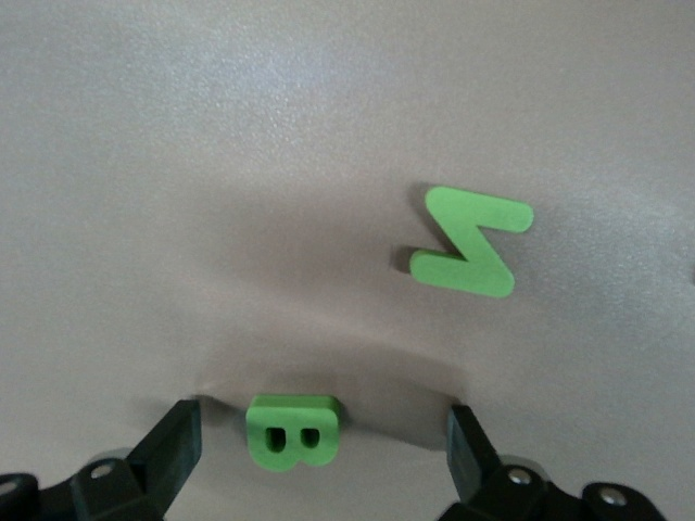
How far left/right must the TCP travel to sit in line with the small green letter near 290,429? In cm, please.
Answer: Left by 1.0 cm
